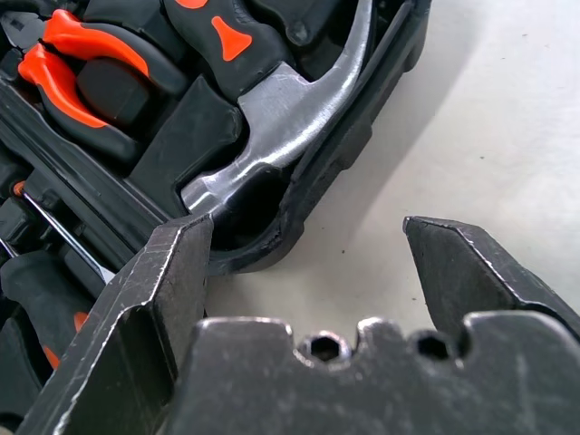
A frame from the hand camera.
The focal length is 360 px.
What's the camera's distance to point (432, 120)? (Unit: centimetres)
12.6
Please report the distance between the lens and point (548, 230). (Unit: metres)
0.109
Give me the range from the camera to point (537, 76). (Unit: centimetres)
11.9
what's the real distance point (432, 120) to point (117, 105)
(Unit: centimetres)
12.6
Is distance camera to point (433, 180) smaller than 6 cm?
No.
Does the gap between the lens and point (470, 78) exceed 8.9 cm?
Yes.
